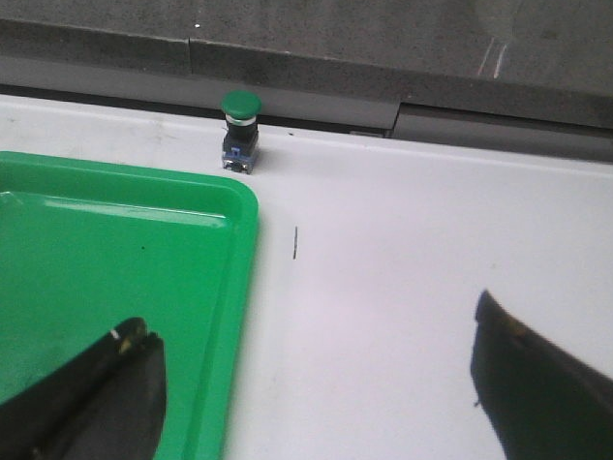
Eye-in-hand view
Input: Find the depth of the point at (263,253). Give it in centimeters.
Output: 42.6 cm.
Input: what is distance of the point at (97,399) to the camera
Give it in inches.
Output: 3.4 in.
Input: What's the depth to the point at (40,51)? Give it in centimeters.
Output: 47.4 cm.
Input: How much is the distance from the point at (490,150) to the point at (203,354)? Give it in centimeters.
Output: 40.3 cm.
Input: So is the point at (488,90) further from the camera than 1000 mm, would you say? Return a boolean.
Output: False
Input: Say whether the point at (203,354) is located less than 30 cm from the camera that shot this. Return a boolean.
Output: False
